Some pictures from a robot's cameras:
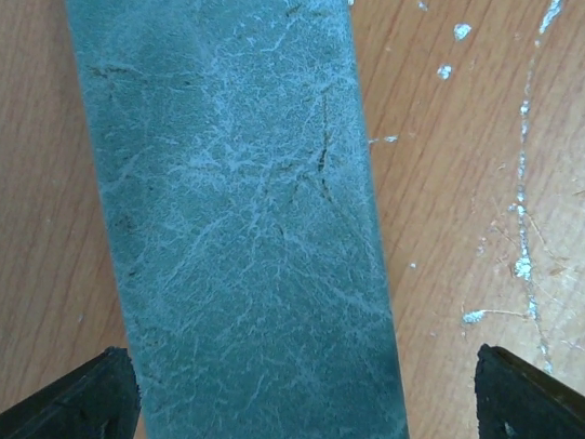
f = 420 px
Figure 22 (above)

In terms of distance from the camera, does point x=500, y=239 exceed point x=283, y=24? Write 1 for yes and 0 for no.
1
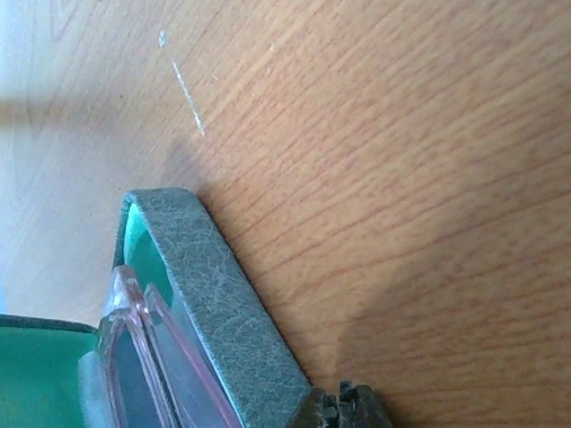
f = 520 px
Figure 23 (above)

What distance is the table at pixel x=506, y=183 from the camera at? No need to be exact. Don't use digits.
Six centimetres
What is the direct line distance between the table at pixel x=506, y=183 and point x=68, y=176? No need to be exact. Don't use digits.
Twenty-three centimetres
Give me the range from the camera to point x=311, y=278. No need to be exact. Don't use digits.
Ten centimetres
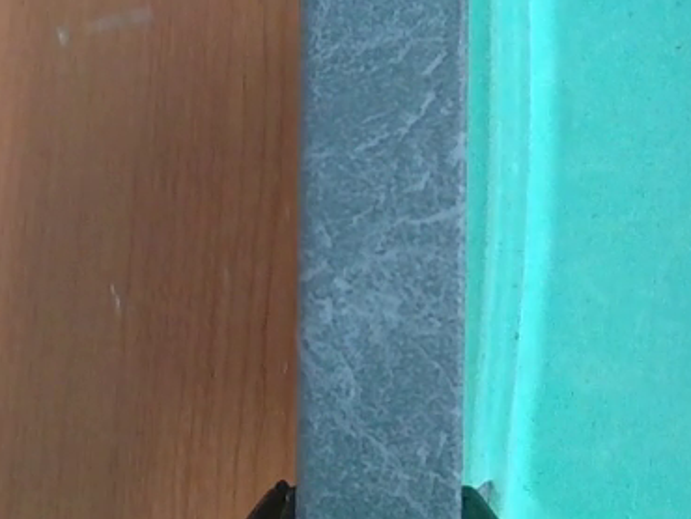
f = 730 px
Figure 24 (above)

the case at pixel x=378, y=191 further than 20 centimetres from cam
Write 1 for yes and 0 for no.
0
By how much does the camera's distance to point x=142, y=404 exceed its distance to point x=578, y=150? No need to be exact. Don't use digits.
Eight centimetres
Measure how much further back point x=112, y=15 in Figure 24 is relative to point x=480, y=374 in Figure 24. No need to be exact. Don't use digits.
Eleven centimetres
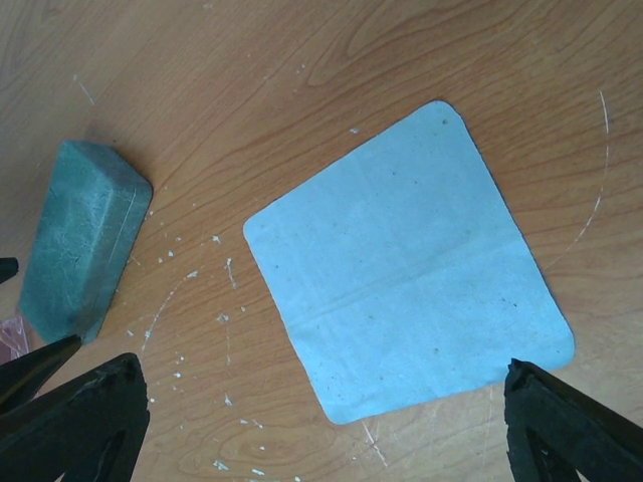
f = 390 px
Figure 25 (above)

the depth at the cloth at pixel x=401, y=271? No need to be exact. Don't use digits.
Twenty centimetres
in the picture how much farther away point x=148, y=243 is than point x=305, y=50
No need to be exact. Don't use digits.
Eight centimetres
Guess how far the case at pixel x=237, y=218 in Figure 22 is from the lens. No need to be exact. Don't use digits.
Ten centimetres
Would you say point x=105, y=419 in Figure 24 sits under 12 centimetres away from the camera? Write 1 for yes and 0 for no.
0
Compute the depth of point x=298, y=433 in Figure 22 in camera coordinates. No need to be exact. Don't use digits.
Ten centimetres
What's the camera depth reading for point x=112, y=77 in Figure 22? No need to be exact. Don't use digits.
Ten centimetres
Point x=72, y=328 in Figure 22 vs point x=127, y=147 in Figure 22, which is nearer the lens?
Point x=127, y=147 in Figure 22
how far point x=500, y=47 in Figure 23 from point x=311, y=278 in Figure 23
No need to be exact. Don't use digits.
Six centimetres
